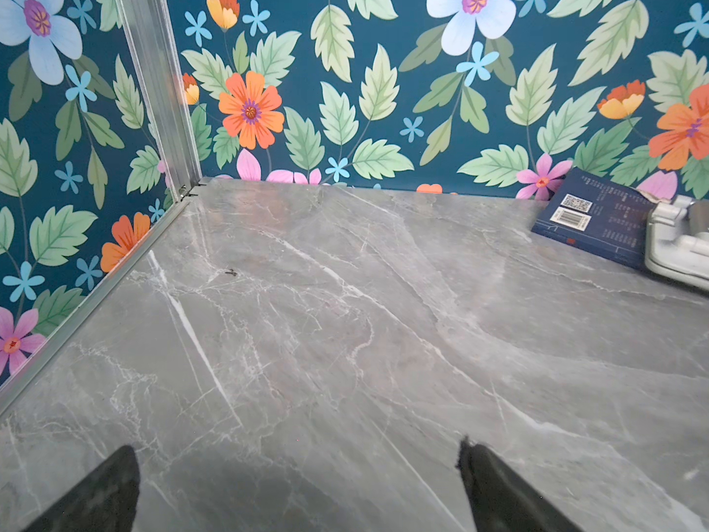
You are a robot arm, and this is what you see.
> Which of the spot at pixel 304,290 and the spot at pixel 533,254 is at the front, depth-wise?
The spot at pixel 304,290
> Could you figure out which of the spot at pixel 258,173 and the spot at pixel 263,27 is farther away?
The spot at pixel 258,173
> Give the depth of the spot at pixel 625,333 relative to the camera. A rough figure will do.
0.27 m
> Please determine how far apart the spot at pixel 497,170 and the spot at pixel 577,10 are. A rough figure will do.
0.15 m
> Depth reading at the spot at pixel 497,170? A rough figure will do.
0.45 m
